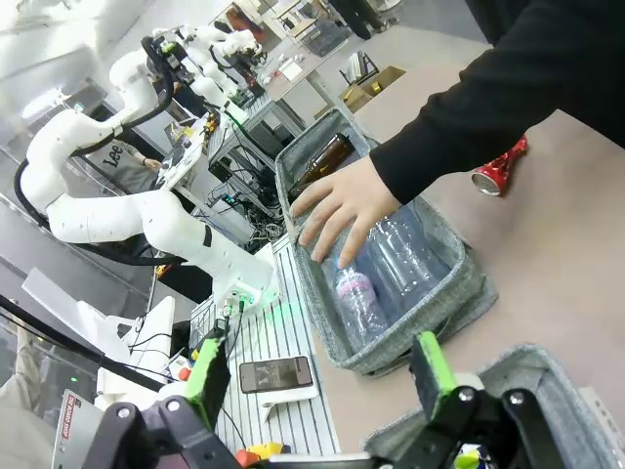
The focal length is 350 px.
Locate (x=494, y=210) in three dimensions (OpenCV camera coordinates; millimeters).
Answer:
(275, -49, 485)

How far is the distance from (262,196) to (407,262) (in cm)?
207.0

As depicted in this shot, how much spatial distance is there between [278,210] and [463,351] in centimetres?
225.2

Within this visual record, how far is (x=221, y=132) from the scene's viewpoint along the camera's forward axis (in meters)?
2.315

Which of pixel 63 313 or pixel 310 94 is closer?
pixel 63 313

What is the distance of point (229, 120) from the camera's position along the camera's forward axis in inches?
84.41

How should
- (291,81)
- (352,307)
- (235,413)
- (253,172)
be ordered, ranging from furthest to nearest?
(253,172) > (291,81) > (235,413) > (352,307)

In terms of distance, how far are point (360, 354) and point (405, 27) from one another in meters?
4.320

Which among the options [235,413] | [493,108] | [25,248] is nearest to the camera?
[493,108]

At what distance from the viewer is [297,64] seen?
7.190 feet

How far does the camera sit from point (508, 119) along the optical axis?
0.316m

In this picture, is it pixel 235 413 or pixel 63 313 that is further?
pixel 63 313

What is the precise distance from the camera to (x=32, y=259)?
3.030 meters

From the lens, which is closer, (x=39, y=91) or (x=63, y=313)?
(x=63, y=313)

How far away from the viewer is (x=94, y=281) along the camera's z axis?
3.664m

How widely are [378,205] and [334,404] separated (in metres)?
0.298

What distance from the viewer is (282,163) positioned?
2.972 feet

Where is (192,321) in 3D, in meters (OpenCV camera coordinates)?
(-0.422, 0.277, 1.164)

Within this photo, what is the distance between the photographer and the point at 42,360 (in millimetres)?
2166

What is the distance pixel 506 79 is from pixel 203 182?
238.1 cm

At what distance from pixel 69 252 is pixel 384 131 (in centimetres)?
412.9

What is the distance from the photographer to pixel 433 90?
0.766 metres

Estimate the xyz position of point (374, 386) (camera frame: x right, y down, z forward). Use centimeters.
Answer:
(8.5, 20.1, 46.0)
